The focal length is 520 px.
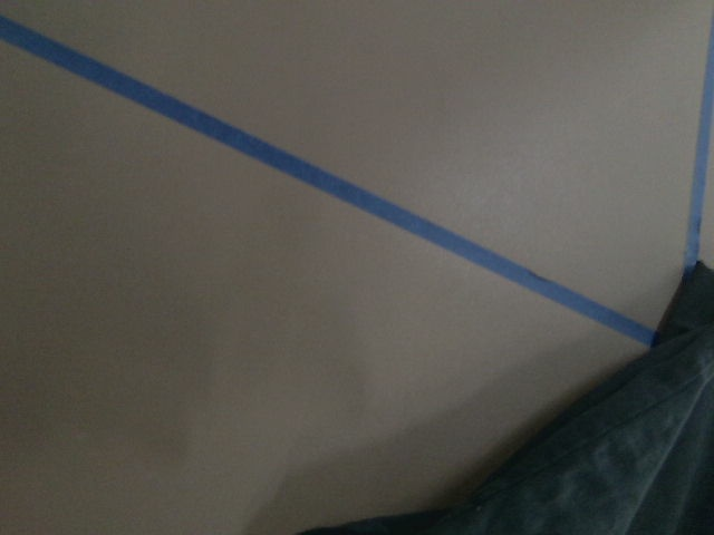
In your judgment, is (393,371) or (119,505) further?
(393,371)

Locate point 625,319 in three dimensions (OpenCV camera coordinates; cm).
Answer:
(14.0, 2.6, 27.1)

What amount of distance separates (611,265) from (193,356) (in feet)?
0.710

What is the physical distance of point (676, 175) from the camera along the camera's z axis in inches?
11.94

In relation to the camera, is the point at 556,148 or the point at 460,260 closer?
the point at 460,260

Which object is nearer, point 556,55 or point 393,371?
point 393,371

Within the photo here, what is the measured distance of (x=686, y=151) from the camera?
309mm

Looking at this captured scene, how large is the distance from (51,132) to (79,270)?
56 millimetres

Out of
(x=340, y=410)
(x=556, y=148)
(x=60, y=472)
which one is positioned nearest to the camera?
(x=60, y=472)

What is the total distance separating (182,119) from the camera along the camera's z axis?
0.714 feet

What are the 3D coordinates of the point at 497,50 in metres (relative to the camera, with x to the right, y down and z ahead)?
(0.075, -0.118, 0.278)

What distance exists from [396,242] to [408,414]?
0.076 m

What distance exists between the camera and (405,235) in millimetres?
241

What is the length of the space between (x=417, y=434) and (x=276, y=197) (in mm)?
119

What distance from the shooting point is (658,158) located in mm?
301

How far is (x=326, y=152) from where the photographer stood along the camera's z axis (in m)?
0.234

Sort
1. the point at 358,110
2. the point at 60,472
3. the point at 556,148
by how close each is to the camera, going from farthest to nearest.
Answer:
1. the point at 556,148
2. the point at 358,110
3. the point at 60,472

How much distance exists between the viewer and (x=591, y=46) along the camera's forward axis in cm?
30.2

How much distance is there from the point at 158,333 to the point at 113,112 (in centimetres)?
9.2

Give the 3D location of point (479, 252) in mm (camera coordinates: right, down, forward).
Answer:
(59, -9, 253)

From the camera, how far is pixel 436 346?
0.235 metres

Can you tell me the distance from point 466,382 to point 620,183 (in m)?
0.150

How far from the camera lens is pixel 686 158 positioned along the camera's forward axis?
308mm
